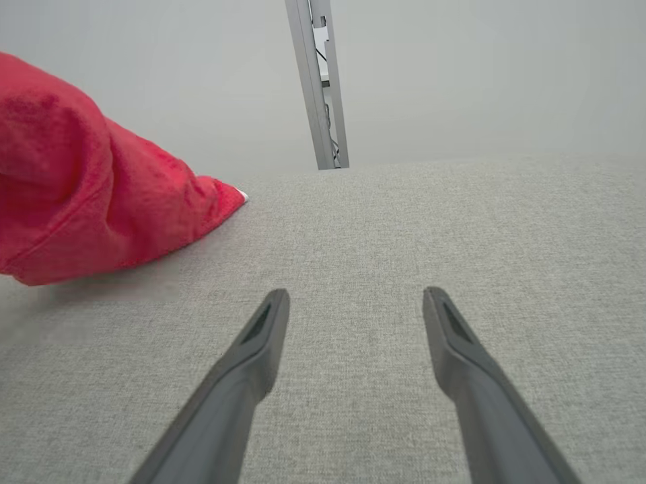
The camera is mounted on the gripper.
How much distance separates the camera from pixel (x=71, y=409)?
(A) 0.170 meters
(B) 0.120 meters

(A)

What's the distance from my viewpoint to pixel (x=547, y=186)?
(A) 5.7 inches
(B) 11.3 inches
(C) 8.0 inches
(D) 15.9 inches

(B)

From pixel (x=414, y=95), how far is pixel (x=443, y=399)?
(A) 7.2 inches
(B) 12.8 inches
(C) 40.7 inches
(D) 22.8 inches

(D)

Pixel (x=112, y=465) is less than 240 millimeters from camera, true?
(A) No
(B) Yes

(B)

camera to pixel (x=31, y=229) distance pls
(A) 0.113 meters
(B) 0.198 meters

(B)

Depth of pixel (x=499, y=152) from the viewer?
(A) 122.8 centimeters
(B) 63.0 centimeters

(B)

